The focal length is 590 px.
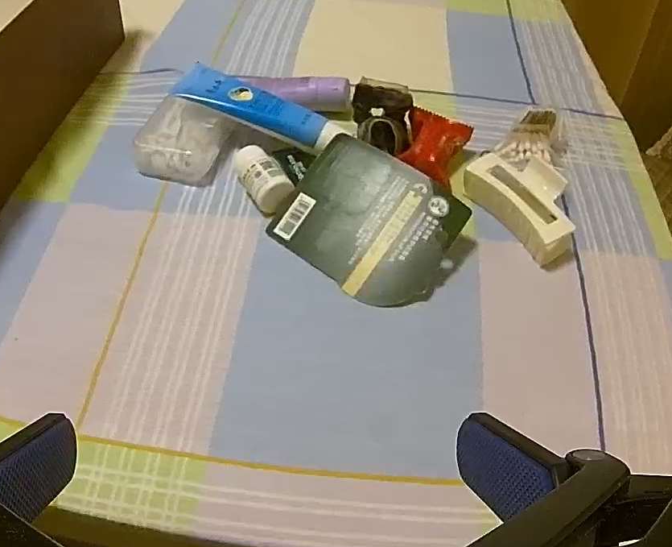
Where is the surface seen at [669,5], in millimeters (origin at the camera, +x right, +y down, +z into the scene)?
(604, -462, 868)

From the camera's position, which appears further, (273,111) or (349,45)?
(349,45)

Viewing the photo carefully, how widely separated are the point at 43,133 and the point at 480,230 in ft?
1.14

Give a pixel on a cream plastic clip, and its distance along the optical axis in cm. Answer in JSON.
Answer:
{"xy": [521, 196], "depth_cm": 40.8}

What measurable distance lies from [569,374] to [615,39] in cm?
84.2

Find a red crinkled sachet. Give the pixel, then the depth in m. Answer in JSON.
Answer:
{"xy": [441, 143], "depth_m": 0.427}

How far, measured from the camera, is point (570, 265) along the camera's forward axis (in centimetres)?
39.8

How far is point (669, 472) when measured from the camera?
0.30 meters

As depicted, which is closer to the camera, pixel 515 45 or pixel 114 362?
pixel 114 362

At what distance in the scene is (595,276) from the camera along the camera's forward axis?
39.5 cm

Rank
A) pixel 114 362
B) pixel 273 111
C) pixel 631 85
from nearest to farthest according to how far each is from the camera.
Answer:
pixel 114 362 → pixel 273 111 → pixel 631 85

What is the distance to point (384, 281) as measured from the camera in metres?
0.37

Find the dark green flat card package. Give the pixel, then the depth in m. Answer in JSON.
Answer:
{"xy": [373, 232], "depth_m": 0.380}

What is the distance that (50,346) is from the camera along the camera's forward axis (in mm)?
332

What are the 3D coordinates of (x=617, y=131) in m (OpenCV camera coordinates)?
(0.263, -0.128, 0.503)

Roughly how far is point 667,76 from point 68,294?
1.09 meters

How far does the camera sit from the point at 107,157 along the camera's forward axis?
43.9 centimetres

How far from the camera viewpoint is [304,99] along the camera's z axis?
47.1cm

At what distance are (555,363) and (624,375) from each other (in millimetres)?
49

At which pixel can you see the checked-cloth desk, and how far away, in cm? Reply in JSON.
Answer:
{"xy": [232, 345], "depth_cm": 34.4}

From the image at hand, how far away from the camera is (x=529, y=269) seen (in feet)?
1.29

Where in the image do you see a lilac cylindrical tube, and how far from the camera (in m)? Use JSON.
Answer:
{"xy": [304, 91], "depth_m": 0.469}

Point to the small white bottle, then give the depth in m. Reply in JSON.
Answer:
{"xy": [261, 176], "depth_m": 0.395}
